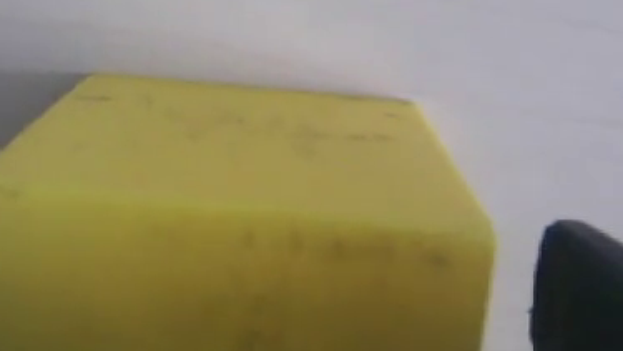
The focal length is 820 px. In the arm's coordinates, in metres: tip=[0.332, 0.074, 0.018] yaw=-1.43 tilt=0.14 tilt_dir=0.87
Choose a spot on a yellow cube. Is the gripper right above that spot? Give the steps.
Yellow cube: pixel (228, 275)
Spot straight below the gripper: (234, 291)
Error right in the picture ~ 0.000 m
Error up in the picture ~ 0.014 m
Picture right, in the arm's axes = (cos(yaw), sin(yaw)) = (cos(-1.43), sin(-1.43)) = (0.140, -0.990)
Picture up, in the arm's axes = (-sin(yaw), cos(yaw)) = (0.990, 0.140)
Move = error right * picture right + error up * picture up = 0.000 * (0.140, -0.990) + 0.014 * (0.990, 0.140) = (0.014, 0.002) m
Goal = tip + move = (0.332, 0.074) + (0.014, 0.002) = (0.346, 0.076) m
Distance to move = sqrt(0.014**2 + 0.002**2) = 0.014 m
Lined up (within 0.02 m)? 0.014 < 0.02, so yes
